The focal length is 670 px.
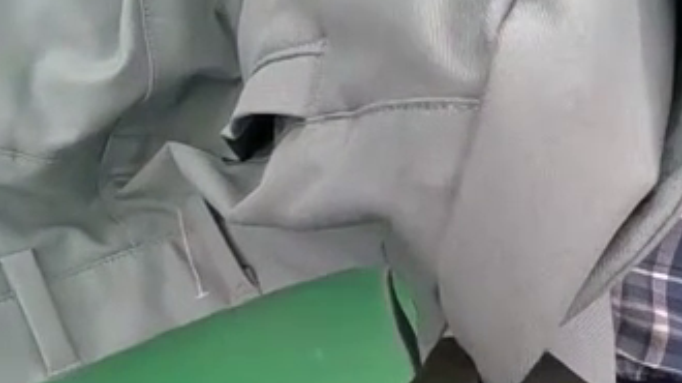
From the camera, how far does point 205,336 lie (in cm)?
32.0

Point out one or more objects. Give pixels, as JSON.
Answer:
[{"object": "grey-blue garment", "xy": [501, 299]}]

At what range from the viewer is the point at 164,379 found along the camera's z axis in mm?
319

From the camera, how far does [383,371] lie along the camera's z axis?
0.32 m

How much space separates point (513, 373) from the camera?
8.7cm
